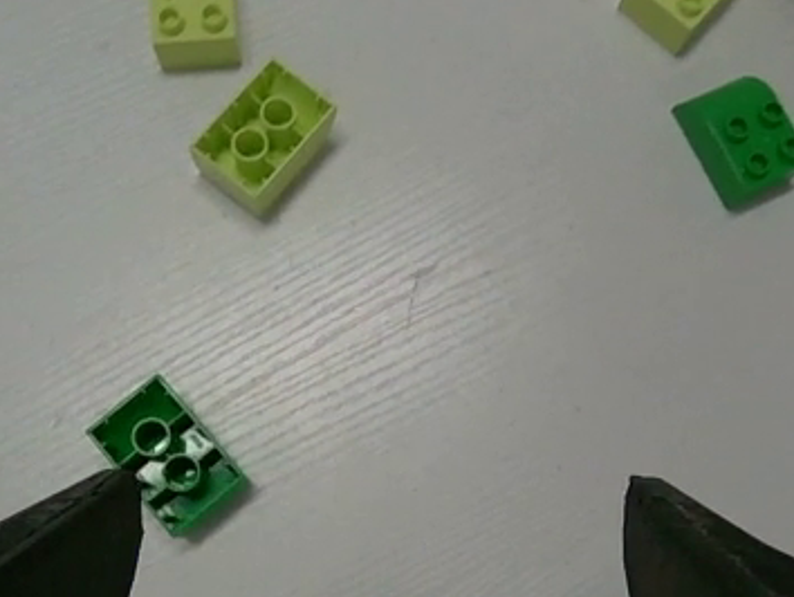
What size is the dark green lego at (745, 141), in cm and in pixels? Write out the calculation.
True size ≈ 4.5 cm
Edges: (717, 91), (772, 189)
Size in pixels = √((772 − 717)² + (189 − 91)²) = 112 px
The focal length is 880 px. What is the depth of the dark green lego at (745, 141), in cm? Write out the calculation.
Distance from the camera = focal length × true size / size in pixels = 880 × 4.5 / 112 = 35.4 cm
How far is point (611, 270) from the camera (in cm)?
34.6
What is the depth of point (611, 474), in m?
0.333
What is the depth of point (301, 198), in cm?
34.2
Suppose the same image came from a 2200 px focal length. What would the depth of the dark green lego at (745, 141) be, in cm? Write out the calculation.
Distance from the camera = focal length × true size / size in pixels = 2200 × 4.5 / 112 = 88.4 cm
